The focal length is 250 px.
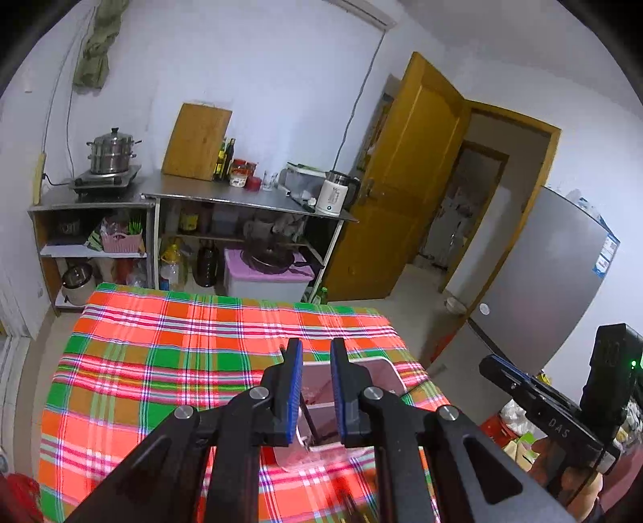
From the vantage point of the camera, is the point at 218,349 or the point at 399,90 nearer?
the point at 218,349

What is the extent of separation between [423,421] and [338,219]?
1358 millimetres

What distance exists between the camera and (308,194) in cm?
144.9

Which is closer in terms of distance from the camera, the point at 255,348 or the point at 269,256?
the point at 255,348

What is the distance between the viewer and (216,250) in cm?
152.7

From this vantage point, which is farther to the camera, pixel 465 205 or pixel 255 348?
pixel 465 205

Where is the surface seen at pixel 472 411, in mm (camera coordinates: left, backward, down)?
(-807, -979, 684)

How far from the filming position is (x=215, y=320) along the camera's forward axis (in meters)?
0.47

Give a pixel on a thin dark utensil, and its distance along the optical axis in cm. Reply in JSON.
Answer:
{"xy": [310, 422], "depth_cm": 23.9}

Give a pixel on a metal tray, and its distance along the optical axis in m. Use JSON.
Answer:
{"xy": [386, 376], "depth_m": 0.319}

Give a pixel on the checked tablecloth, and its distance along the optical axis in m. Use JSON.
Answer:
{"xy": [160, 362], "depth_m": 0.326}

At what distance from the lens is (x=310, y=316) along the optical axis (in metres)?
0.58

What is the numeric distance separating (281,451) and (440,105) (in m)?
1.99

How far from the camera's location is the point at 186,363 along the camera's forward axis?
34.7cm

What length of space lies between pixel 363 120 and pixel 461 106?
834 mm

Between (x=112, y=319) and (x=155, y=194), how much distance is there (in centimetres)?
74.9

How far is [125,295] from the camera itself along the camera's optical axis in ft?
1.36

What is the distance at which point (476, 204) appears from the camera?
3.09 metres

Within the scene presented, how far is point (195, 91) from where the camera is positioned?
0.96 m

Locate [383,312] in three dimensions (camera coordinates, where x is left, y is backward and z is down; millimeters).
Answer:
(-568, -2102, 272)
